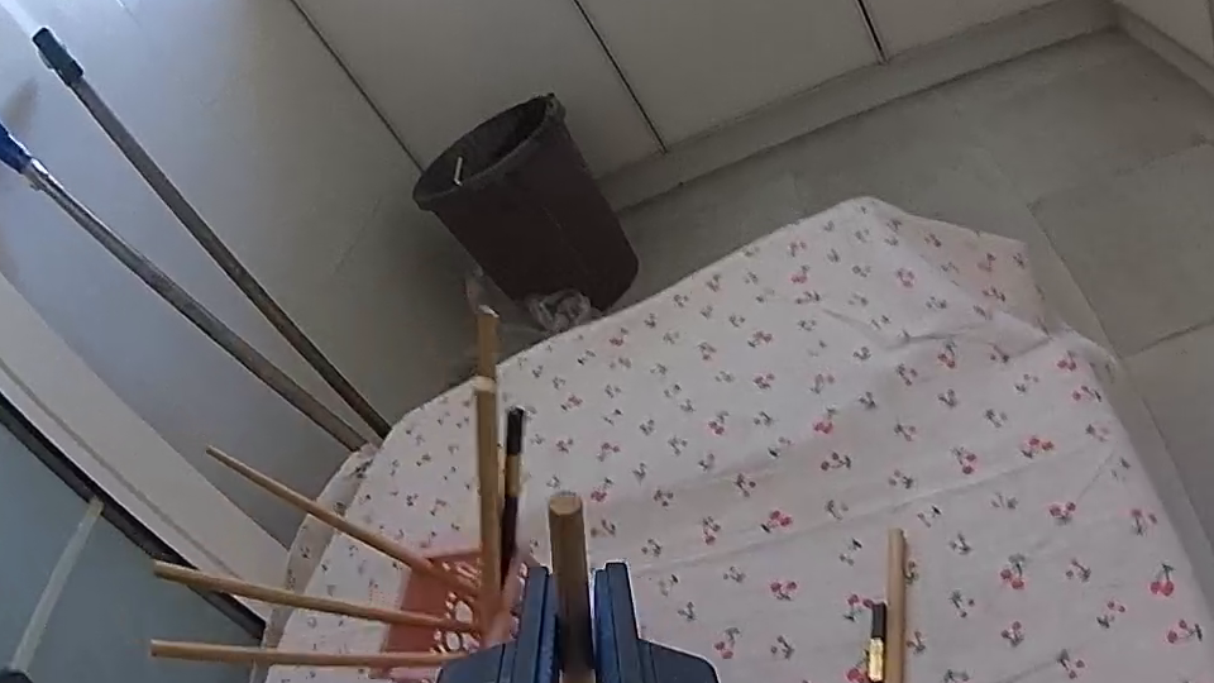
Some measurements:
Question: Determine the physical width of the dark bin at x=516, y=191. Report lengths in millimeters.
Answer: Close to 214 mm.

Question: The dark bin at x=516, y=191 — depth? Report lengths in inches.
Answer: Roughly 41.5 in from the viewpoint.

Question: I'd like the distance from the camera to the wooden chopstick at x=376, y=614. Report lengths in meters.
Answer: Roughly 0.370 m.

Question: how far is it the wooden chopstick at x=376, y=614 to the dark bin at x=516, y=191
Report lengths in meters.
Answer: Straight line: 0.790 m.

